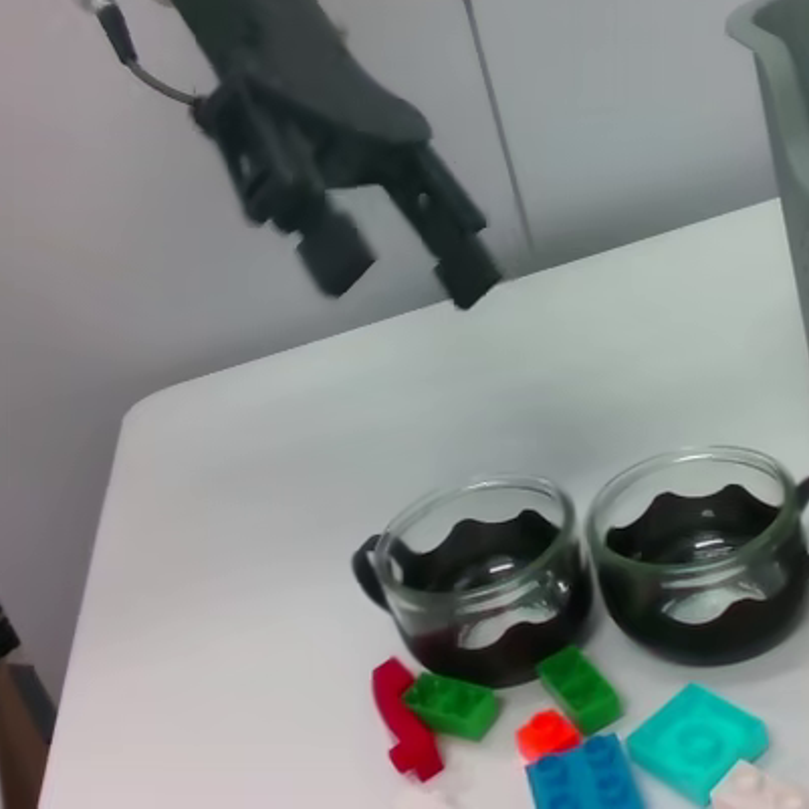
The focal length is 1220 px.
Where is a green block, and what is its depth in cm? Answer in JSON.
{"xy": [580, 688], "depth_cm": 41.6}
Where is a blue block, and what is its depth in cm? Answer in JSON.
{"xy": [692, 743], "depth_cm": 38.5}
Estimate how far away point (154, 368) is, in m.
0.762
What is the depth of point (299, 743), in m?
0.439
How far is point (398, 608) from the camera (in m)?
0.435
